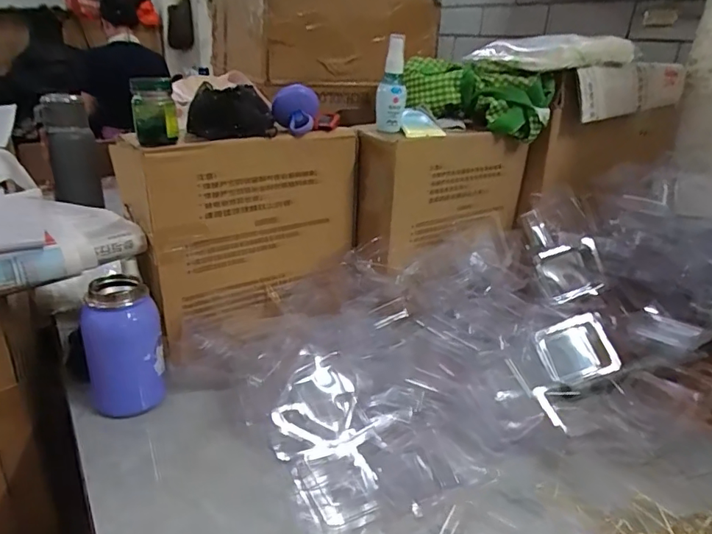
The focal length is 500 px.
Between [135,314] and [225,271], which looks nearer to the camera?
[135,314]

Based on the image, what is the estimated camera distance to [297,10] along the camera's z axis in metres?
0.799

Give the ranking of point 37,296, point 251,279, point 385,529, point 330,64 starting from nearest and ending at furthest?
point 385,529 < point 251,279 < point 37,296 < point 330,64

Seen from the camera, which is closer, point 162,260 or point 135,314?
point 135,314

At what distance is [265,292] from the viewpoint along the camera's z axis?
67.7 centimetres

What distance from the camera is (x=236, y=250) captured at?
2.063ft

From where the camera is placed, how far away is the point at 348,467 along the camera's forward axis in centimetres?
48.2

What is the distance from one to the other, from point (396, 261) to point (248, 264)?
202mm

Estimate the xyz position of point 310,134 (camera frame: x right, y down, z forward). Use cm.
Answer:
(-5.8, -16.8, 64.1)

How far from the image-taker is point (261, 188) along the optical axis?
61.8 cm

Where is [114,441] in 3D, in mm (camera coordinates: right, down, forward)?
(-247, 178, 514)

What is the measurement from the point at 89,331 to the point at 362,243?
344 millimetres

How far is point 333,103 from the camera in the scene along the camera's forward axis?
2.832 feet

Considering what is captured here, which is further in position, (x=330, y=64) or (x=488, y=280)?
(x=330, y=64)

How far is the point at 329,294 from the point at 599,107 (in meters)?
0.497

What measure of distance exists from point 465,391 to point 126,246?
1.378 ft

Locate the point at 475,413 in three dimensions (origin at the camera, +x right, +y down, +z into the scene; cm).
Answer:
(13.2, 16.2, 55.7)

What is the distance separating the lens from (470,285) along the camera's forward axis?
689 millimetres

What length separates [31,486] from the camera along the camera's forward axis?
0.669 meters

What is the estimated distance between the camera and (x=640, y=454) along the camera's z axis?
53.3 cm

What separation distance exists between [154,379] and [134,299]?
0.316 feet

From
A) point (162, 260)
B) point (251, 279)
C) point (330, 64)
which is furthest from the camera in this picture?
point (330, 64)

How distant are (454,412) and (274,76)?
0.586 metres
